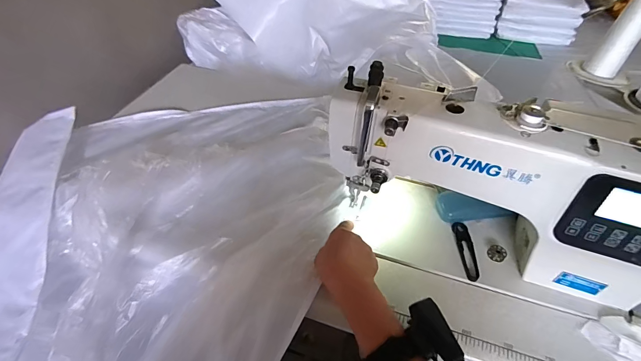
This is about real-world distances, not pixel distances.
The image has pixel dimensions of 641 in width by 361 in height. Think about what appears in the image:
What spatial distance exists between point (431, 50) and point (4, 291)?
126.7cm

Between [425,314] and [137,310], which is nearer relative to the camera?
[425,314]

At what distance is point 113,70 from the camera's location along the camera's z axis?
1600 millimetres

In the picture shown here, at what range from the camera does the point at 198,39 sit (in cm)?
124.4

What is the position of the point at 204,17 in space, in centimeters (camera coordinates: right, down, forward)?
(-43.4, -60.7, 129.9)

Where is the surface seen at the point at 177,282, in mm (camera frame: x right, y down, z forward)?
(-218, 155, 532)

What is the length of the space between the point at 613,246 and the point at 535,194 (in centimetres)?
10.5

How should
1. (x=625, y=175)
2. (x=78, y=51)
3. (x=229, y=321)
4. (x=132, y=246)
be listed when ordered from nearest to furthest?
(x=625, y=175) → (x=229, y=321) → (x=132, y=246) → (x=78, y=51)

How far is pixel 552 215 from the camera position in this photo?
0.419 m

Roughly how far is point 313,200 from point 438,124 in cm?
25.4

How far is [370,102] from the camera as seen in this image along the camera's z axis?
40.3 cm

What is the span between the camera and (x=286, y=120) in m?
0.783

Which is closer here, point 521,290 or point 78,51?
point 521,290

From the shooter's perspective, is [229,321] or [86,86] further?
[86,86]

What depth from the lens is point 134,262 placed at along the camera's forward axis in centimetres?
54.6

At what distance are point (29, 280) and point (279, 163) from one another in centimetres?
42.8

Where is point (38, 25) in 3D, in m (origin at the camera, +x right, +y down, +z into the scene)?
(-0.982, -0.538, 1.212)

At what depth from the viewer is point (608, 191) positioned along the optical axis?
0.374 m

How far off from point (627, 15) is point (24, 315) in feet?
3.805

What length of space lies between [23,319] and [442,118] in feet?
2.069

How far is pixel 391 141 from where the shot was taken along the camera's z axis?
0.445 meters

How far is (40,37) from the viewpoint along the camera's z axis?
1230 millimetres

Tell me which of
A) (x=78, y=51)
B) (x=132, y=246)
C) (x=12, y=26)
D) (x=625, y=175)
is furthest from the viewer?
(x=78, y=51)
